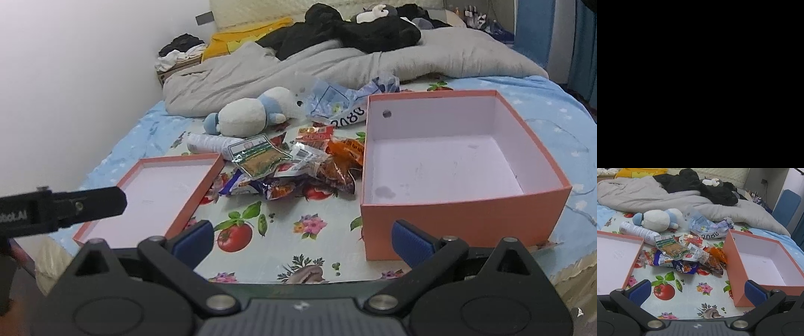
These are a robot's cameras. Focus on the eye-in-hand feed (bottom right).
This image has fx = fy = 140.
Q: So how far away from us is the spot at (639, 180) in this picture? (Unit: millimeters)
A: 1112mm.
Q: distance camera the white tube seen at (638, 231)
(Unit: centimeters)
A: 59.3cm.
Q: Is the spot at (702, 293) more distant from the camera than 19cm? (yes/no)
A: Yes.
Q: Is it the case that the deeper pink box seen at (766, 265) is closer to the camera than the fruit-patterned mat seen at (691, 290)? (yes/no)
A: No.
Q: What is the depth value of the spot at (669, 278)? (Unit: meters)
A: 0.501m.
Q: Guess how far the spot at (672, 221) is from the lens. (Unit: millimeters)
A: 710mm.
